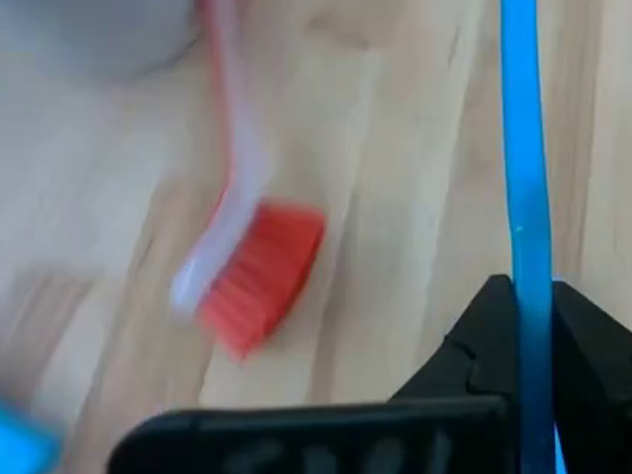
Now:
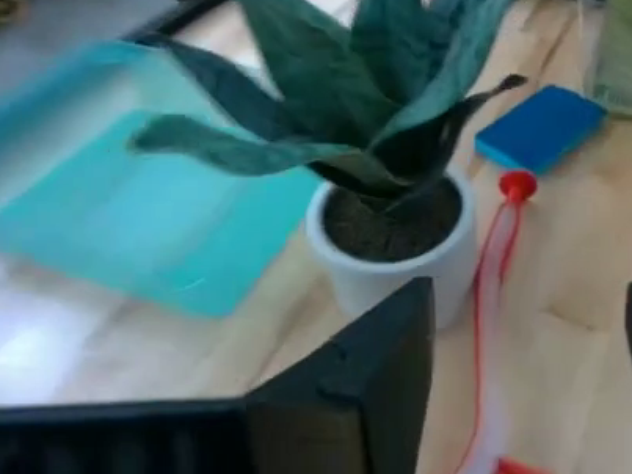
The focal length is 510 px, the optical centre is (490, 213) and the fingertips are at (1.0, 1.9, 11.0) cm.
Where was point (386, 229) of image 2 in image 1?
out of view
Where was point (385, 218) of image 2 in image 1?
out of view
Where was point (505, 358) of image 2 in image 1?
[261, 88]
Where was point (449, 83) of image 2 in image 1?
out of view
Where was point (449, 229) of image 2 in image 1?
out of view
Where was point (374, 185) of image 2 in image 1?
out of view
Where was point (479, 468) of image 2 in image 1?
[236, 212]
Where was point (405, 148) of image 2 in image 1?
out of view
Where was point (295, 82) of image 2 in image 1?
out of view
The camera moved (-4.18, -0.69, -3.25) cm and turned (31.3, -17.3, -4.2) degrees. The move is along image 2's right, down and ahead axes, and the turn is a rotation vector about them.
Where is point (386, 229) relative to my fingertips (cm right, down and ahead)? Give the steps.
In image 1: out of view, so can't triangulate
Depth ≈ 27.9 cm
Right of the camera = (x - centre x) · depth / focal length = (386 - 490) · 27.9 / 510 = -5.7 cm
Down from the camera = (y - centre y) · depth / focal length = (229 - 213) · 27.9 / 510 = 0.9 cm
Offset = (right, down, depth) - fingertips = (-5.7, 0.9, 27.9) - (1.0, 1.9, 11.0) = (-6.7, -1.0, 16.9) cm
Is that point where the fingertips would close? no
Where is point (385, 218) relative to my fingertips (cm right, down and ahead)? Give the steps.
In image 1: out of view, so can't triangulate
Depth ≈ 28.0 cm
Right of the camera = (x - centre x) · depth / focal length = (385 - 490) · 28.0 / 510 = -5.8 cm
Down from the camera = (y - centre y) · depth / focal length = (218 - 213) · 28.0 / 510 = 0.3 cm
Offset = (right, down, depth) - fingertips = (-5.8, 0.3, 28.0) - (1.0, 1.9, 11.0) = (-6.8, -1.6, 17.0) cm
Is that point where the fingertips would close? no
